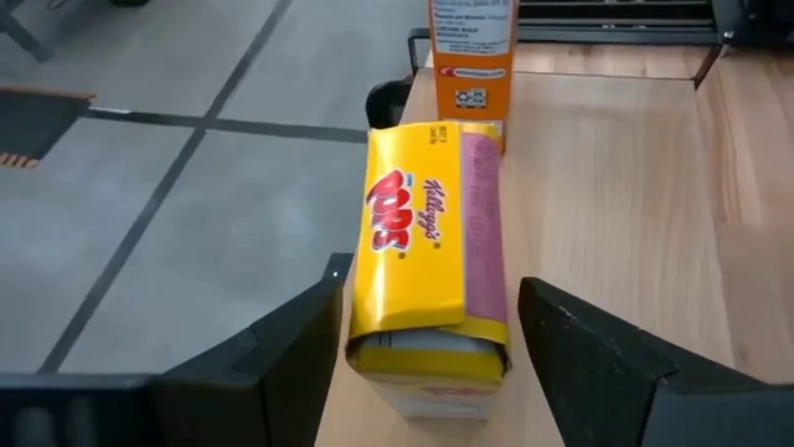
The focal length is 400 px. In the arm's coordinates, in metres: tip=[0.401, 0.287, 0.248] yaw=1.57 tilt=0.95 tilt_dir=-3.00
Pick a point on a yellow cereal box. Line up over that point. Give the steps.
Yellow cereal box: at (428, 320)
Spot straight below the gripper: (436, 297)
Gap right in the picture ≈ 0.000 m
Gap up in the picture ≈ -0.014 m
Picture right, in the arm's axes = (cos(yaw), sin(yaw)) = (cos(1.57), sin(1.57)) = (0.001, 1.000)
Picture up, in the arm's axes = (-sin(yaw), cos(yaw)) = (-1.000, 0.001)
Move = gap right × picture right + gap up × picture up = 0.000 × (0.001, 1.000) + (-0.014) × (-1.000, 0.001) = (0.014, 0.000) m
Target = tip + move = (0.401, 0.287) + (0.014, 0.000) = (0.415, 0.287) m
Length of the move = √(0.014² + 0.000²) = 0.014 m
Lined up already (within 0.02 m)? 0.014 < 0.02, so yes
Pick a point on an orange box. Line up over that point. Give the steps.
Orange box: at (473, 24)
Spot straight below the gripper: (436, 297)
Gap right in the picture ≈ 0.024 m
Gap up in the picture ≈ 0.140 m
Picture right, in the arm's axes = (cos(yaw), sin(yaw)) = (cos(1.57), sin(1.57)) = (0.001, 1.000)
Picture up, in the arm's axes = (-sin(yaw), cos(yaw)) = (-1.000, 0.001)
Move = gap right × picture right + gap up × picture up = 0.024 × (0.001, 1.000) + 0.140 × (-1.000, 0.001) = (-0.140, 0.024) m
Target = tip + move = (0.401, 0.287) + (-0.140, 0.024) = (0.261, 0.311) m
Length of the move = √((-0.140)² + 0.024²) = 0.142 m
Lined up already (within 0.02 m)? 0.142 ≥ 0.02, so no
